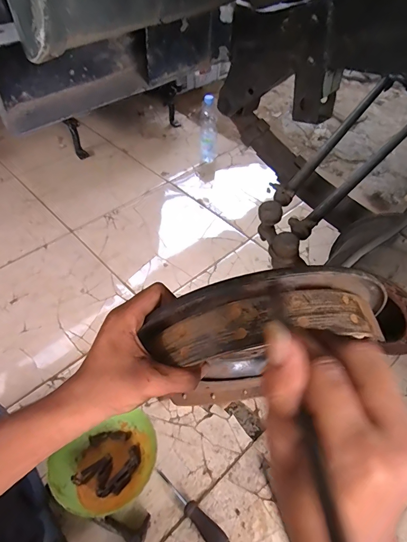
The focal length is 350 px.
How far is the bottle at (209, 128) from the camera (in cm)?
135.4
